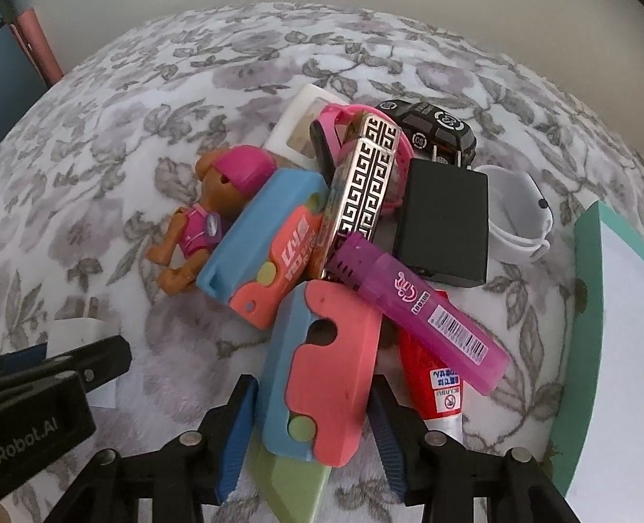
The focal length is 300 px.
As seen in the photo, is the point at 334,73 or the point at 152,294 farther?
the point at 334,73

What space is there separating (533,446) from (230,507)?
0.150 m

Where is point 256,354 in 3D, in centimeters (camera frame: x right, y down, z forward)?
(-2.9, 4.0, 12.5)

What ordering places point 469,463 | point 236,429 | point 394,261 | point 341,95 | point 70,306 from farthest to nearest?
point 341,95 → point 70,306 → point 394,261 → point 236,429 → point 469,463

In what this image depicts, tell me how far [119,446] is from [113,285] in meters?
0.090

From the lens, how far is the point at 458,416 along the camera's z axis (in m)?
0.097

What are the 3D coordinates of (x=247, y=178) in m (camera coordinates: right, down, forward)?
(-0.033, -0.038, 0.128)

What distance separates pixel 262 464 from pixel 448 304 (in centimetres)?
9.2

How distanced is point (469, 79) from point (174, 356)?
313 mm

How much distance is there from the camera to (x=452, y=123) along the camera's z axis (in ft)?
0.514

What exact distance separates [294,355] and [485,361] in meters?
0.072

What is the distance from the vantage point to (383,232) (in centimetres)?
14.5

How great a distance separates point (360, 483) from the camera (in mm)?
99

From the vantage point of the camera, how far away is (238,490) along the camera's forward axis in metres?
0.096

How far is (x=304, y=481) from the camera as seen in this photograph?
0.088 m

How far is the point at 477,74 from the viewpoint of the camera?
215 mm

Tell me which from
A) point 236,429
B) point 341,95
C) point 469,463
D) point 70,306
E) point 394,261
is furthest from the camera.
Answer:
point 341,95

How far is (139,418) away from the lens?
10.9 centimetres

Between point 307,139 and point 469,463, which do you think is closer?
point 469,463

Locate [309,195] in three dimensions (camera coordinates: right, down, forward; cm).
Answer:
(-0.5, -2.8, 12.4)

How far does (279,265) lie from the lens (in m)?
0.115

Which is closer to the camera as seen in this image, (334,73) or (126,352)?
(126,352)

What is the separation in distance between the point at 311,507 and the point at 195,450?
0.056 m
